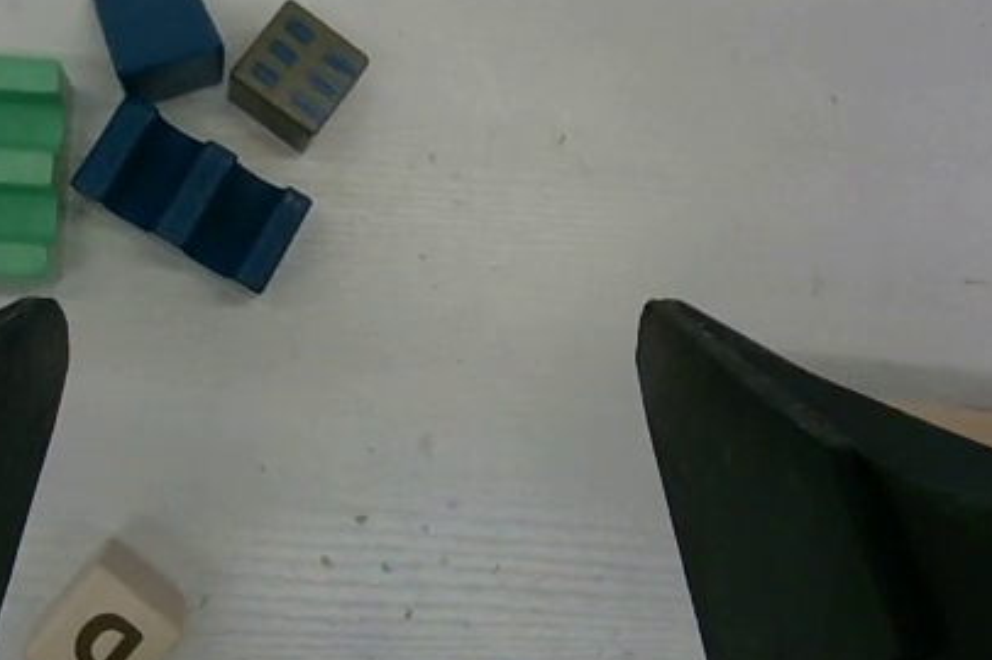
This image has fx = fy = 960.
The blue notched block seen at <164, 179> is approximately 0.029 metres in width.
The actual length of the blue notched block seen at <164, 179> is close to 0.057 metres.
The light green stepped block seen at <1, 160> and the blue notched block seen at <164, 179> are 0.043 metres apart.
